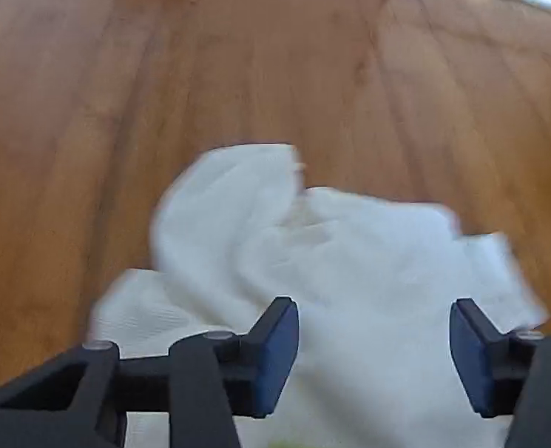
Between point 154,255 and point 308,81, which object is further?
point 308,81

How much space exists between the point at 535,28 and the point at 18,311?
1178 mm

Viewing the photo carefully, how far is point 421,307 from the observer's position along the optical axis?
51.8 cm

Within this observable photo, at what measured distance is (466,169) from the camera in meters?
0.707

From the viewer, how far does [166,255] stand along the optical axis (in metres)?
0.518

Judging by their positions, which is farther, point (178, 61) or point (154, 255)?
point (178, 61)

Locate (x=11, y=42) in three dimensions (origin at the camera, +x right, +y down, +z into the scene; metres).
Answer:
(-0.400, -0.258, 0.718)

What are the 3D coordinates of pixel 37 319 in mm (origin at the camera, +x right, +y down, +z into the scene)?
(-216, 85, 458)

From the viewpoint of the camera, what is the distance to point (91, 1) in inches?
32.48

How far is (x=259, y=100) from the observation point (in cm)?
72.0

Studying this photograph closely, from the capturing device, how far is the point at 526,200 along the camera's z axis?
2.260 feet

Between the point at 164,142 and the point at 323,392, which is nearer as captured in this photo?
the point at 323,392

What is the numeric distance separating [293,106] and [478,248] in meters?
0.305

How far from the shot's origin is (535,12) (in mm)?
1189

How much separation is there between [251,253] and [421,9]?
739 mm

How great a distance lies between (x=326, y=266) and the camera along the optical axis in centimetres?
52.5

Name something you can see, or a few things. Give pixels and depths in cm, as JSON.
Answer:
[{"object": "wooden floor", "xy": [141, 36], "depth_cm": 77.4}]

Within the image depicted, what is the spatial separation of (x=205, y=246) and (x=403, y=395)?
233 mm
